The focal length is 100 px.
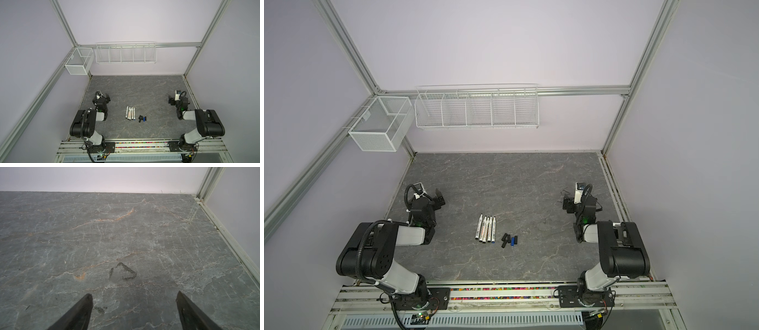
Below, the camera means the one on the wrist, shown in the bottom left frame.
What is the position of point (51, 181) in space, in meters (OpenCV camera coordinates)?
(-0.287, -0.230, 0.366)

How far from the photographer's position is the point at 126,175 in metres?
0.34

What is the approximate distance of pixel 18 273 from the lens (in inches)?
7.58

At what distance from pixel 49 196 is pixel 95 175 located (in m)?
0.18

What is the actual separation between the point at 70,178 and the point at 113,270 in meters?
0.37

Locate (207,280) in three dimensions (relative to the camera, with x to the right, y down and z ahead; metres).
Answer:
(0.136, 0.053, 0.172)

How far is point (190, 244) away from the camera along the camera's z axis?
0.22 metres

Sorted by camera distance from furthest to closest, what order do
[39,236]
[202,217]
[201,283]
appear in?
[202,217]
[39,236]
[201,283]

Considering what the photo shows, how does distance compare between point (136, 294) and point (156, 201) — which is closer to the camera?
point (136, 294)

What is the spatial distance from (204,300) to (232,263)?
105mm

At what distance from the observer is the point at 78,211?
0.979 ft

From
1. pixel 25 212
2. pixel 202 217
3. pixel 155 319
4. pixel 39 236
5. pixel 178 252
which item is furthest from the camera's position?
pixel 25 212

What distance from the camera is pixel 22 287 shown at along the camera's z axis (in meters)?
0.18

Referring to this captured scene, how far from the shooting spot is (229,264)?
7.41 inches

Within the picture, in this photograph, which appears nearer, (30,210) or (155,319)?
(155,319)

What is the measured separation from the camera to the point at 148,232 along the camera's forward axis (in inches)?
9.55

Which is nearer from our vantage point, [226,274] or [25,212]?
[226,274]

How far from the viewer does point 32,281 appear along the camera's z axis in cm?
18.3

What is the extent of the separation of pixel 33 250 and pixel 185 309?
286 millimetres

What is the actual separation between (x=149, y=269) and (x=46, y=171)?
46.4 centimetres

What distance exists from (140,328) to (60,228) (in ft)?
0.88

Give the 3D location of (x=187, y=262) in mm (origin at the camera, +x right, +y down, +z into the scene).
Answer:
(113, 26, 193)

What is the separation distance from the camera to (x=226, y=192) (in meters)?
0.27
